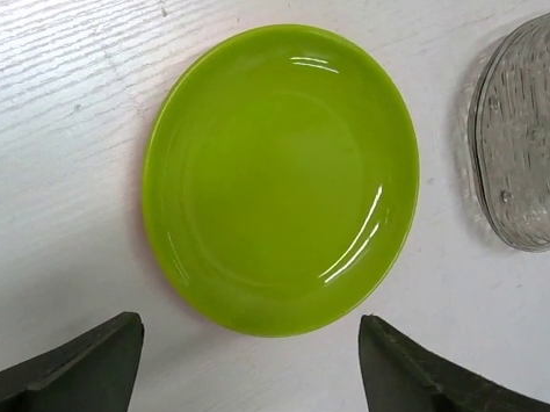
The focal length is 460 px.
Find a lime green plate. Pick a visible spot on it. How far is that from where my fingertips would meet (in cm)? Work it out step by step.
Where the fingertips would meet: at (247, 325), depth ≈ 14.9 cm
Lime green plate: at (281, 167), depth ≈ 23.6 cm
Ahead = object depth - fingertip depth = 23.6 - 14.9 = 8.7 cm
Right of the fingertips ≈ 1.4 cm
Down from the fingertips ≈ -7.2 cm
Total distance = √(ahead² + right² + down²) = √(8.7² + 1.4² + (-7.2)²) = 11.4 cm
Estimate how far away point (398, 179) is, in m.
0.26
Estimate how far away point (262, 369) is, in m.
0.27
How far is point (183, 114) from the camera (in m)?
0.20
